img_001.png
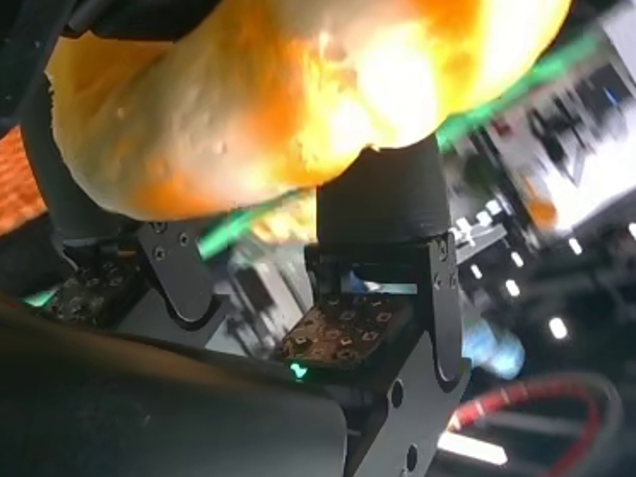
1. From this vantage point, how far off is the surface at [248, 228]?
93.5 centimeters
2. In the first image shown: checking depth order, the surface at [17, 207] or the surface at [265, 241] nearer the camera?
The surface at [17, 207]
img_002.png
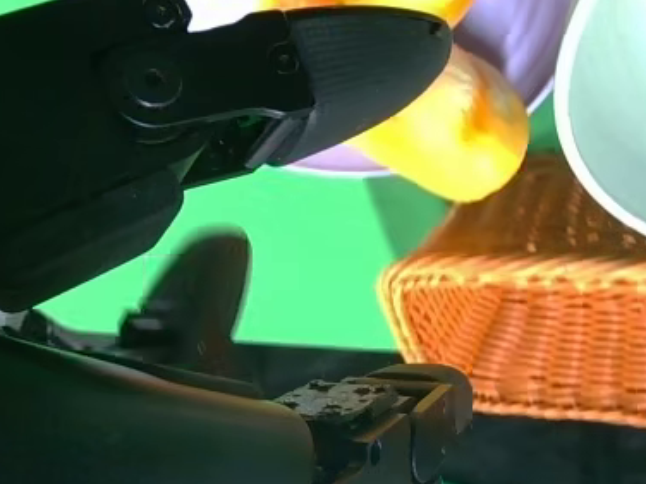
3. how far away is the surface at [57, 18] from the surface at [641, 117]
22.5 centimeters
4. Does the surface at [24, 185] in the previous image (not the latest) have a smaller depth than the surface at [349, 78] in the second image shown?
No
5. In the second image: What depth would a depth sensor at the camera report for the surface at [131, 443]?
6.3 centimeters
